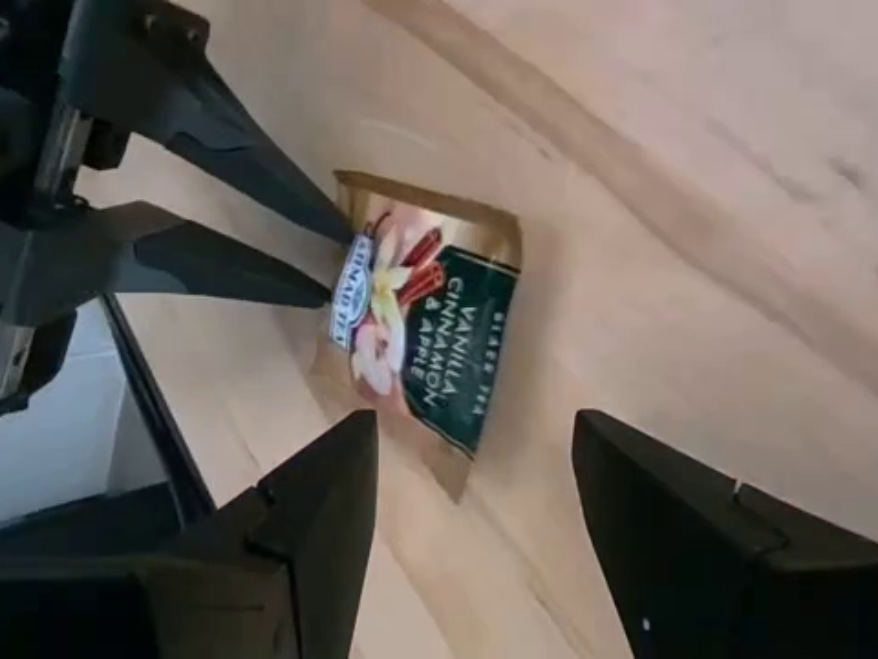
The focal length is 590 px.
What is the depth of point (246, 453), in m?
0.24
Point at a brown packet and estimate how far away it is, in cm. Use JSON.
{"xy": [412, 337], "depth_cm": 15.3}
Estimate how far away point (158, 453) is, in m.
0.30
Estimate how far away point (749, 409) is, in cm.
10.2
